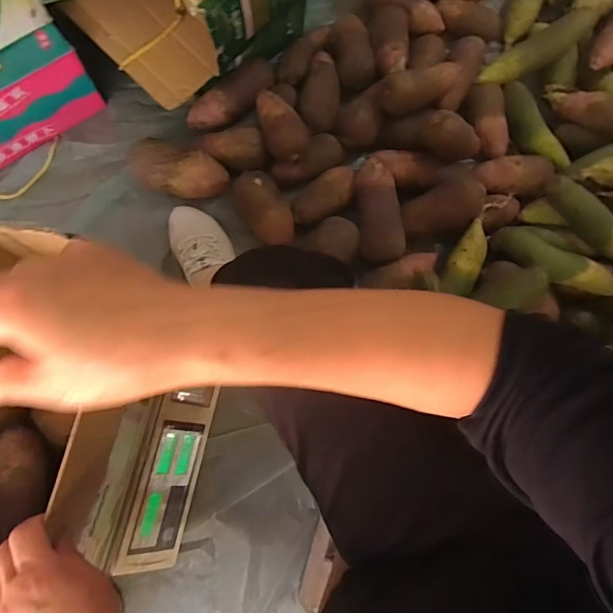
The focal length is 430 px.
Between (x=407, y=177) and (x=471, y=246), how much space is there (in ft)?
0.528

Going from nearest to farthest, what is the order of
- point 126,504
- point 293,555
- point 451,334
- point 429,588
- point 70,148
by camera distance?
point 451,334 → point 429,588 → point 126,504 → point 293,555 → point 70,148

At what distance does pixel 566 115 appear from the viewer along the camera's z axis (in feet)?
2.592

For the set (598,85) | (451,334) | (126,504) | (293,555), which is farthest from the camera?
(598,85)

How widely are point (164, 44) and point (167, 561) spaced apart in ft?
2.547

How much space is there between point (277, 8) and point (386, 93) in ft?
0.715

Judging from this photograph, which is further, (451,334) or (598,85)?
(598,85)

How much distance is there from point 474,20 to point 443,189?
1.328 feet

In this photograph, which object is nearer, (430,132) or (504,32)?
(430,132)

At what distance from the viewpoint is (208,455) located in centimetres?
67.8

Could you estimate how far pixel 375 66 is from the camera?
30.55 inches

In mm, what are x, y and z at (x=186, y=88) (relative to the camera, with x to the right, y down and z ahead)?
(-186, -339, 650)

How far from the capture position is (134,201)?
2.519 feet

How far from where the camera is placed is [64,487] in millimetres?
327

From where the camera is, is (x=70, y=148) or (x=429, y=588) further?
(x=70, y=148)

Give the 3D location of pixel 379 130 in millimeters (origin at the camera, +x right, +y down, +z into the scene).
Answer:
(130, -315, 760)

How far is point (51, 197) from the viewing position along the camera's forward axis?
28.75 inches

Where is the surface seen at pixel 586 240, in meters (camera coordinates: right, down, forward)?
(0.480, -0.114, 0.748)

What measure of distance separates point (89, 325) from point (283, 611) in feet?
2.166

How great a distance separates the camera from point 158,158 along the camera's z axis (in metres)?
0.676

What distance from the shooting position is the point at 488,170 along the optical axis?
0.762m

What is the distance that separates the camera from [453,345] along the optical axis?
22.2cm

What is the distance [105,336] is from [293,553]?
615 mm
